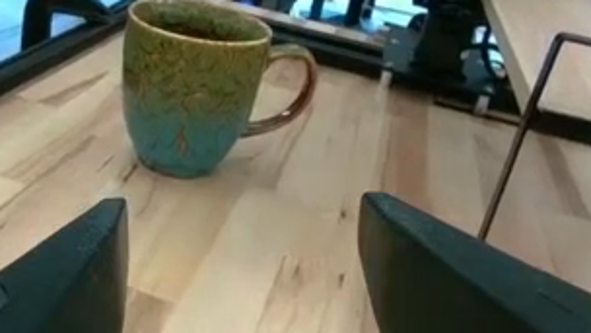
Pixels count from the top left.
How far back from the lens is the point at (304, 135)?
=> 589 millimeters
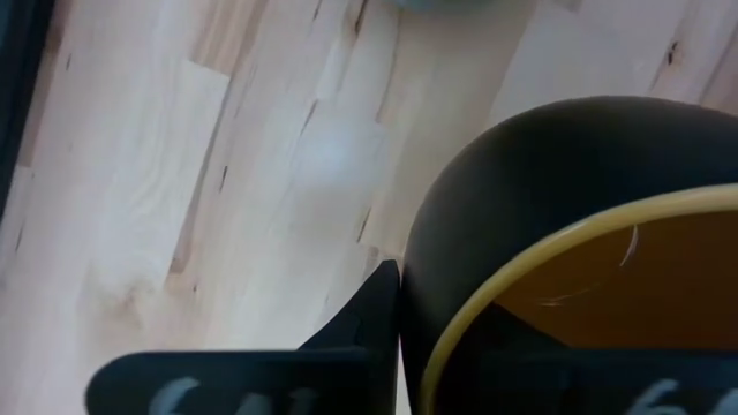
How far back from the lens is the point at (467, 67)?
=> 189 millimeters
